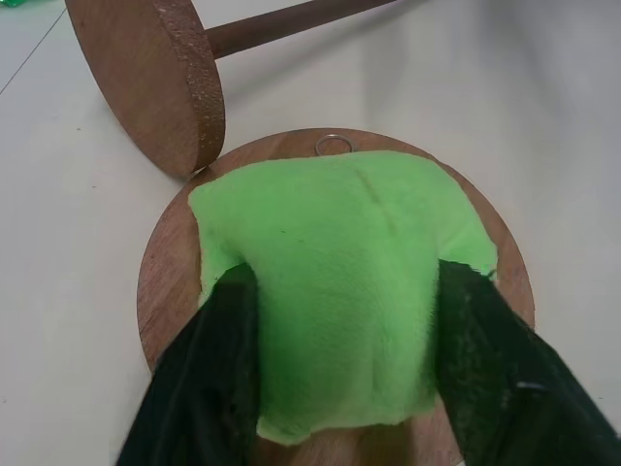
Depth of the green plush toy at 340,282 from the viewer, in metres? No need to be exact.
0.08 m, roughly.
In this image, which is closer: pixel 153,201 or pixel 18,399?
Pixel 18,399, it seems.
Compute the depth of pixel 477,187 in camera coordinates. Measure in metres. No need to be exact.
Its depth is about 0.17 m.
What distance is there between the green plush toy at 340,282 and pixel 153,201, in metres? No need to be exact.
The distance is about 0.11 m.
